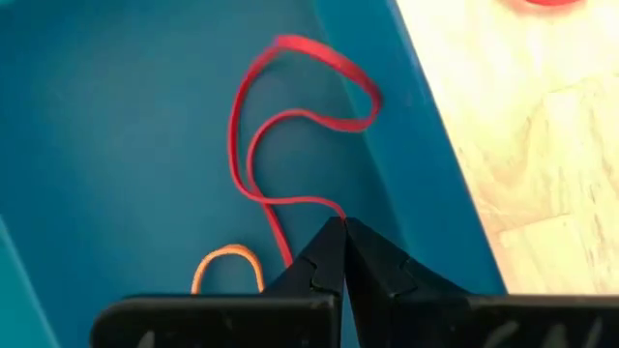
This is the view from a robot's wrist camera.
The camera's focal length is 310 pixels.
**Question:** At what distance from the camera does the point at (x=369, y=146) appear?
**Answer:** Around 11.9 centimetres.

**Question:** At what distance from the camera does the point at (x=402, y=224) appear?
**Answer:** Around 12.0 centimetres.

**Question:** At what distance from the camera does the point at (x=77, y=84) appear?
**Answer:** Around 13.1 centimetres.

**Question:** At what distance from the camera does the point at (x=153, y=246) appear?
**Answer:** Around 13.3 centimetres.

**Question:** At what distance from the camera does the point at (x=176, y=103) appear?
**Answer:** Around 12.7 centimetres.

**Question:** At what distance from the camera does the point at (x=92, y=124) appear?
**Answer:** Around 13.1 centimetres.

